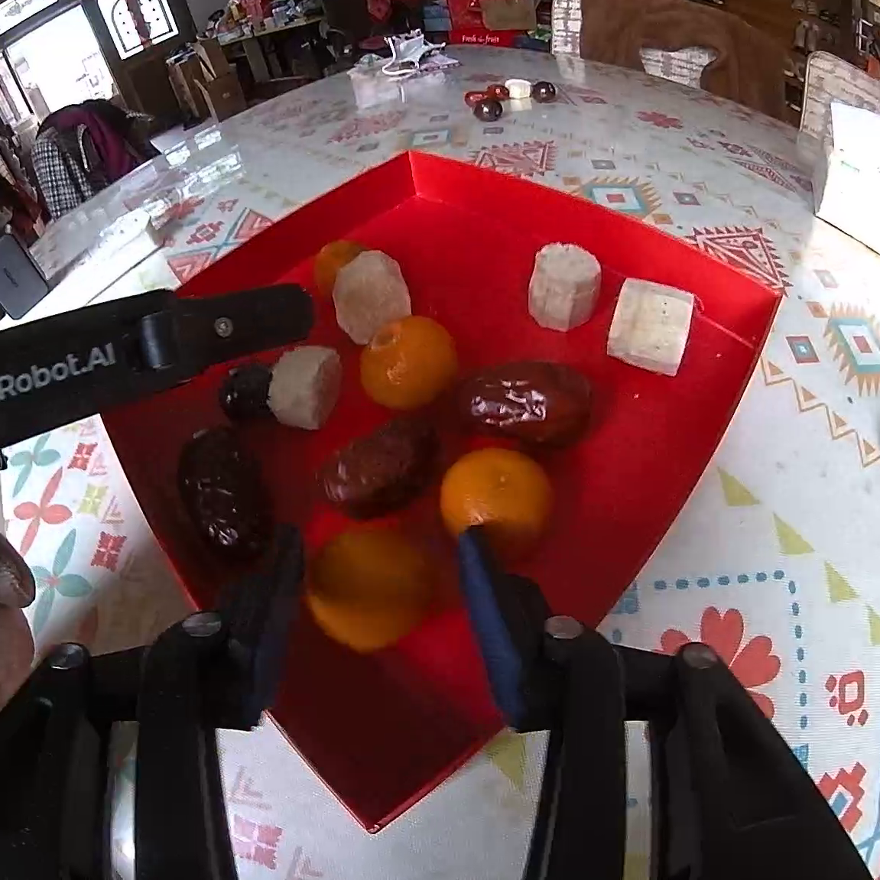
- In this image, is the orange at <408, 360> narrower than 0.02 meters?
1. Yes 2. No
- 2
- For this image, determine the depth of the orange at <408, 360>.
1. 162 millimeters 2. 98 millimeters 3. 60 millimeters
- 1
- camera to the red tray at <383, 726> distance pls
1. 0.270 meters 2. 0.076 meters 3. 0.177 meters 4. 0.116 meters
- 4
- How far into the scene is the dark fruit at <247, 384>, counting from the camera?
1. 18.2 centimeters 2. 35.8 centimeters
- 1
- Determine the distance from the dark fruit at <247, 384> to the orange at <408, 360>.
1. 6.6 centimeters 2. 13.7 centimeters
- 1
